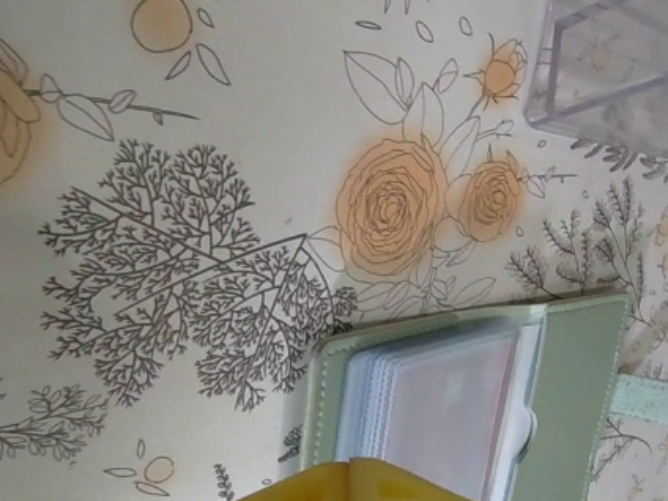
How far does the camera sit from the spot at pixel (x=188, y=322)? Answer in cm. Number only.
14.3
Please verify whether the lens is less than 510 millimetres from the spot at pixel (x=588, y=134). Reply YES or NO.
YES
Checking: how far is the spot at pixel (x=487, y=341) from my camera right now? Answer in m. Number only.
0.192
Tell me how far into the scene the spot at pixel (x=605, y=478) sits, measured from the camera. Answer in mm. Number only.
299
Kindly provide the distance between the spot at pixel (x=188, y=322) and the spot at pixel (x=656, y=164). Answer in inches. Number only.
8.1
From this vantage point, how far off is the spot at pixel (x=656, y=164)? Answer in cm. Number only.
25.2
